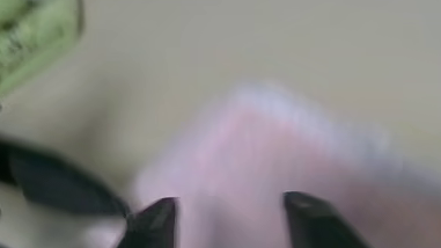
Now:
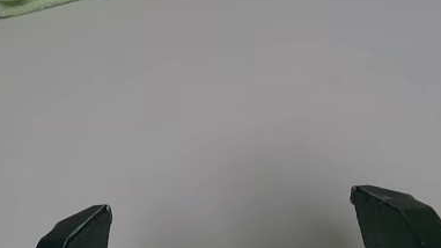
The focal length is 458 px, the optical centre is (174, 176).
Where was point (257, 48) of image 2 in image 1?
[202, 44]
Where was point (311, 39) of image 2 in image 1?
[248, 16]
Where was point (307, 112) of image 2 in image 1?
[264, 83]
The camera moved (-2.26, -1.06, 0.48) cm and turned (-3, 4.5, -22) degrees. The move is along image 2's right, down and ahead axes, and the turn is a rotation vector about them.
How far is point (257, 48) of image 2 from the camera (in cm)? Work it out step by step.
Match in image 1: (202, 44)
Lens distortion: small
With the camera's turn undone = (202, 44) rotated by (3, -4.5, 22) degrees = (219, 33)
Disparity in x = 219 - 257 = -38 px
Pixels from centre = 219 - 174 = 45 px
Depth = (focal length × move right - pixels from centre × move ahead) / disparity = (458 × (-2.26) - 45 × 0.48) / (-38) = (-1035.08 - 21.6) / (-38) = -1056.68 / (-38) = 27.8 cm
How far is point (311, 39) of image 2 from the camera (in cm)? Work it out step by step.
Match in image 1: (248, 16)
Lens distortion: small
With the camera's turn undone = (248, 16) rotated by (3, -4.5, 22) degrees = (272, 25)
Disparity in x = 272 - 311 = -39 px
Pixels from centre = 272 - 174 = 98 px
Depth = (focal length × move right - pixels from centre × move ahead) / disparity = (458 × (-2.26) - 98 × 0.48) / (-39) = (-1035.08 - 47.04) / (-39) = -1082.12 / (-39) = 27.7 cm
